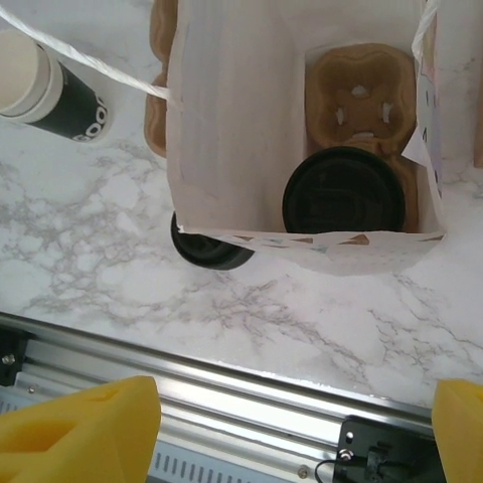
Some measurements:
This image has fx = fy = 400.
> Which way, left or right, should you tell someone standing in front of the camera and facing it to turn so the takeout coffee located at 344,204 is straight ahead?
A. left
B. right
A.
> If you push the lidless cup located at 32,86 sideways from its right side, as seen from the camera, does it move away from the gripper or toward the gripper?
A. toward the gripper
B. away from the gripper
B.
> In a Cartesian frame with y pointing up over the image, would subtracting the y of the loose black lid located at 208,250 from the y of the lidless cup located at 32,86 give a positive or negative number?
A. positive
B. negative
A.
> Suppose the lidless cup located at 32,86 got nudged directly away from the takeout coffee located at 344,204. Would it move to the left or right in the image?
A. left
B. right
A.
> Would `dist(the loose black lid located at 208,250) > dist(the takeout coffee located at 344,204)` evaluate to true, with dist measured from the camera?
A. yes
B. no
A.
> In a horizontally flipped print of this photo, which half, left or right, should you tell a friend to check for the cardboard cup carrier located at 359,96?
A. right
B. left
B.
